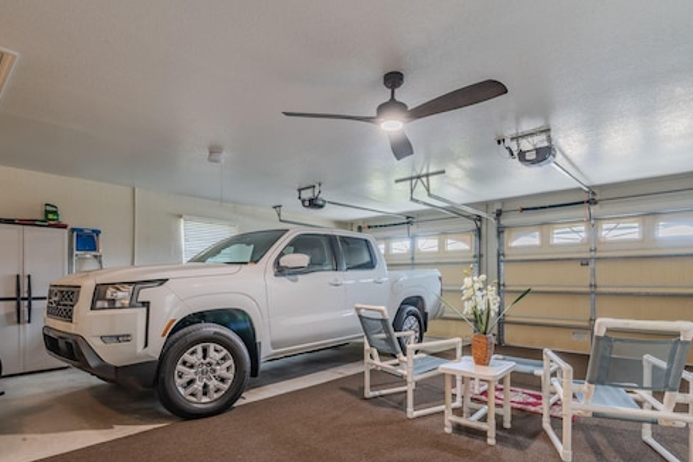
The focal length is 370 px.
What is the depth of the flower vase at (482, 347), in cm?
291.2
